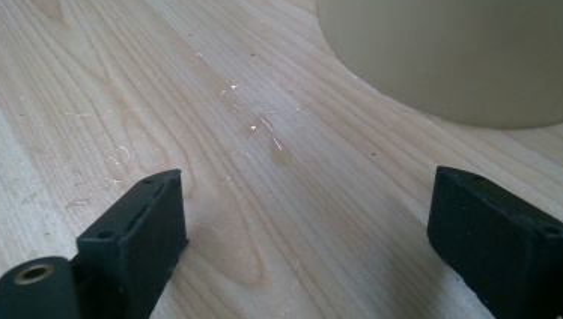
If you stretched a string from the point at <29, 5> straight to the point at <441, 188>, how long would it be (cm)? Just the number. 19.9
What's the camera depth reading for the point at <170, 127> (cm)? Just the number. 12.3
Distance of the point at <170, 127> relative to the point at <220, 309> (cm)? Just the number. 6.7
